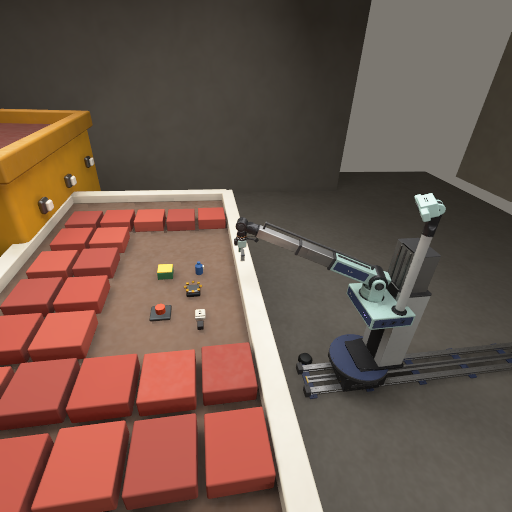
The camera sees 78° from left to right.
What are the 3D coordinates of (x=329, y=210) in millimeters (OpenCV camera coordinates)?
(1227, -760, 5269)

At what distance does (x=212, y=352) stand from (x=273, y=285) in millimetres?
1972

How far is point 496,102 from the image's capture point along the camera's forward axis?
6.169 meters

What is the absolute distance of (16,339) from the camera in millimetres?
1542

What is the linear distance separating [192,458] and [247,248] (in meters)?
1.501

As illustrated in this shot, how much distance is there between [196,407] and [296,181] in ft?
16.520

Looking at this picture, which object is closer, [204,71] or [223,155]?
[204,71]

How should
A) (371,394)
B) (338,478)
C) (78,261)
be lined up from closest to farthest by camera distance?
(338,478), (78,261), (371,394)

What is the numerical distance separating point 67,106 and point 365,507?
5.741 m

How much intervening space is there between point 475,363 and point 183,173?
478.4cm

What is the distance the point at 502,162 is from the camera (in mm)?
6109

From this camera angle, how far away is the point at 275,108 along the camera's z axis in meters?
5.143

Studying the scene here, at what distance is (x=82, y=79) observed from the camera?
14.817ft

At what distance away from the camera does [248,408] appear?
1.293 meters

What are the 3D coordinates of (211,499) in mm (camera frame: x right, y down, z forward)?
(-156, 852, 1104)

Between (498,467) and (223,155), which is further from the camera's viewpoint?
(223,155)

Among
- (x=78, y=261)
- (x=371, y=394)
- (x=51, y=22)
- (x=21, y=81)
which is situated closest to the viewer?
(x=78, y=261)

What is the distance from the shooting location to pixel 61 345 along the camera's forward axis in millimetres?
1523

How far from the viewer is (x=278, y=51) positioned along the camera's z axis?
15.510 ft

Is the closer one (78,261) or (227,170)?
(78,261)

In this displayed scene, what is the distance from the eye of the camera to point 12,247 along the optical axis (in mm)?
2264

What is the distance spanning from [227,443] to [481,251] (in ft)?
14.862

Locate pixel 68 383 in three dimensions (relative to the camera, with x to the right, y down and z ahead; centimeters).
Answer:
(-81.2, 55.2, 136.6)
